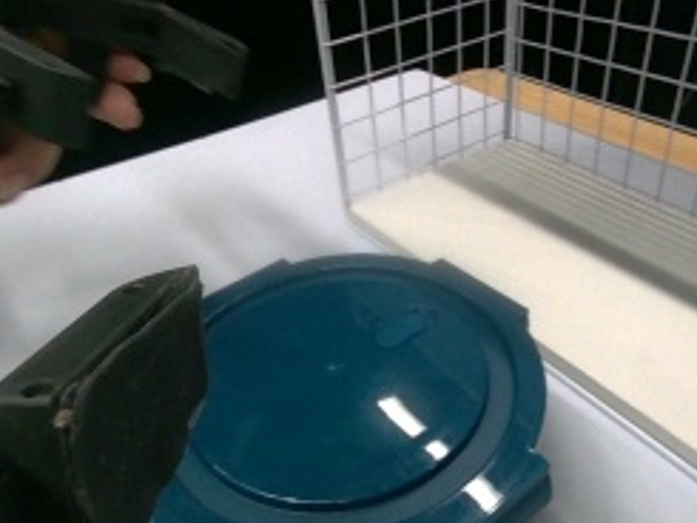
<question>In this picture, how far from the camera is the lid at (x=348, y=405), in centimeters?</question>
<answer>About 20.8 centimeters.</answer>
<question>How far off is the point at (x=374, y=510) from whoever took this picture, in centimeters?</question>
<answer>About 17.7 centimeters.</answer>
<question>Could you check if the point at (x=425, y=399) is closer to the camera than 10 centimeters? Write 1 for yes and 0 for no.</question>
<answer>0</answer>
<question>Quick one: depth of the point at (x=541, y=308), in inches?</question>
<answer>About 12.5 inches.</answer>
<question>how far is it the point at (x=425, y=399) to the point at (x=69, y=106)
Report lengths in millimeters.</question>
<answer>About 141 millimeters.</answer>
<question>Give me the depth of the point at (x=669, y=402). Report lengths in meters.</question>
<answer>About 0.258 meters.</answer>
